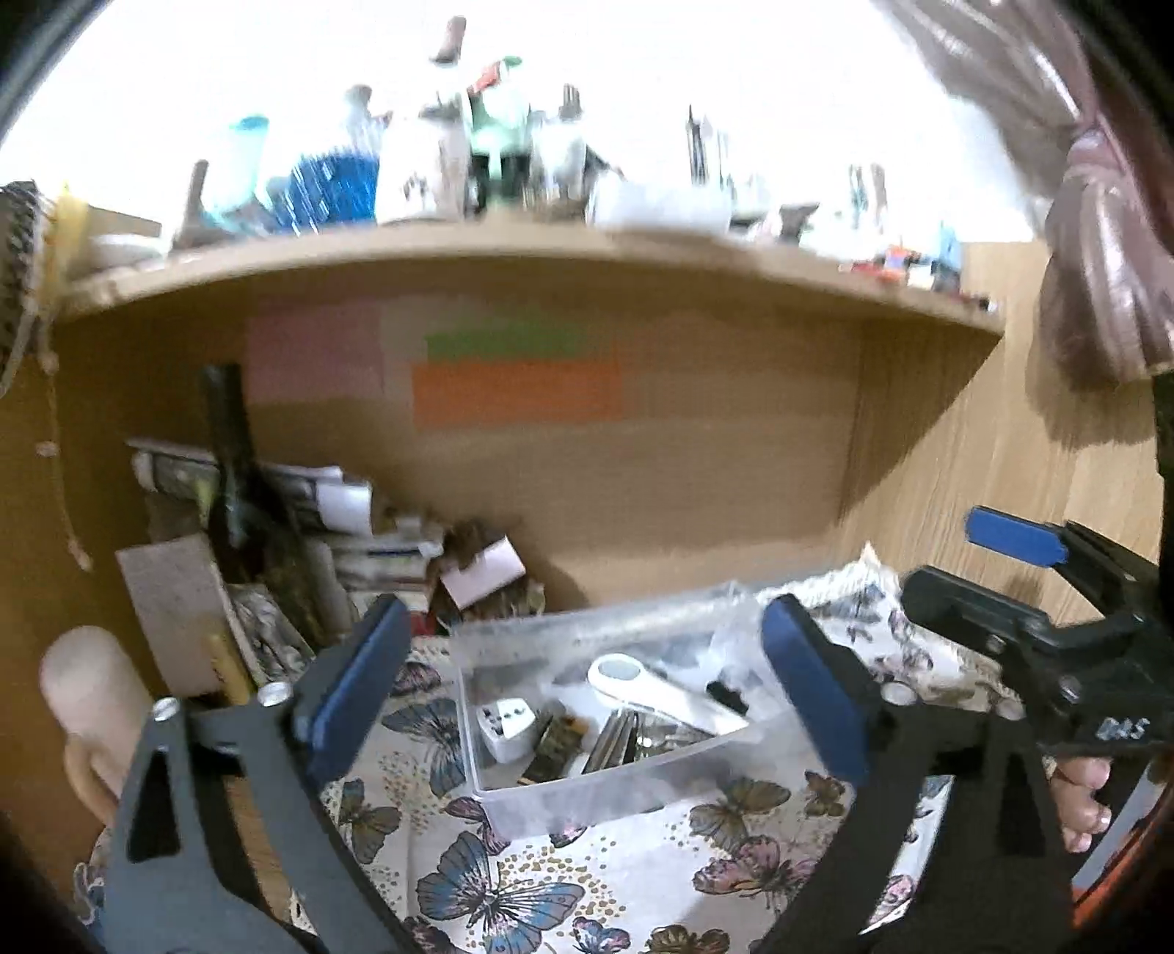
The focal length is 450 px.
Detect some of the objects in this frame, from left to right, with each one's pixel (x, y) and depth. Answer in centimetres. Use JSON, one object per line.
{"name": "dark glass bottle", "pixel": [254, 536], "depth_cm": 22.4}
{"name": "pink paper", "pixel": [316, 354], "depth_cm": 35.9}
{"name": "orange paper", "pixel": [460, 394], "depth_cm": 40.7}
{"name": "white handheld device", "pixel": [622, 678], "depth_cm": 32.8}
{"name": "clear plastic bin", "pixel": [693, 640], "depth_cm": 42.2}

